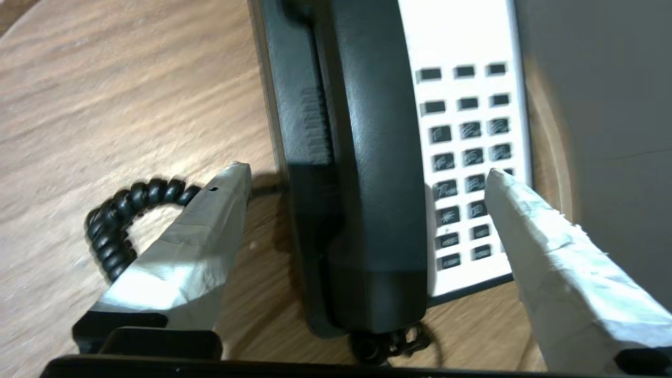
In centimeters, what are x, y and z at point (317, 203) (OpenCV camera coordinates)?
(-1.0, 0.4, 15.5)

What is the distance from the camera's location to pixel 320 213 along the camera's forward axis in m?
0.156

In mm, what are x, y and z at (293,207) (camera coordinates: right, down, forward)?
(-21, 6, 156)

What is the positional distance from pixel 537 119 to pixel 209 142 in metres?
0.229

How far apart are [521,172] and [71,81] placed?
24.2 cm

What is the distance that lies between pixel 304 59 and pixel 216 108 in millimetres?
62

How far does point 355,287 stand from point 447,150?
3.48 inches

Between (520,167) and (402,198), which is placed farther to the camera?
(520,167)

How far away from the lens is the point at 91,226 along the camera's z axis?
159mm

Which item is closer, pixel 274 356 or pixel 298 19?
pixel 298 19

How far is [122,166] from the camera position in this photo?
171mm

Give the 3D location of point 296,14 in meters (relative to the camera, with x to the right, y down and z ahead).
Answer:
(-0.018, -0.078, 0.147)

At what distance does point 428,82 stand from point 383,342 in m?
0.137

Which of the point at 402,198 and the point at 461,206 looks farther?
the point at 461,206

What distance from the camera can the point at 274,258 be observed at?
0.644ft

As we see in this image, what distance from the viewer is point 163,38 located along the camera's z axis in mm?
174

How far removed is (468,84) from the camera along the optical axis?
17.9 centimetres

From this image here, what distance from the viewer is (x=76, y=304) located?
16.6 centimetres

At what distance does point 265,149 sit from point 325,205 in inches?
2.36

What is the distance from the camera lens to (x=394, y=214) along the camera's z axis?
0.444ft

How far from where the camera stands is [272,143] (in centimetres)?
19.1
